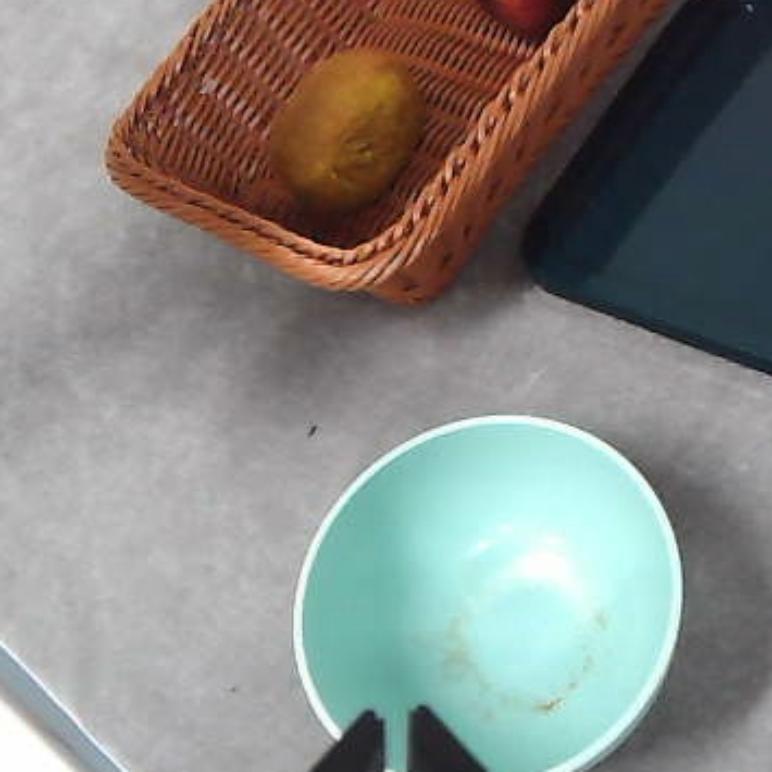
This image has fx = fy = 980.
In the real world, how wide is the yellow-brown fruit?
Answer: 56mm.
Order the wicker basket and the yellow-brown fruit by distance to the camera: which is closest?
Answer: The wicker basket.
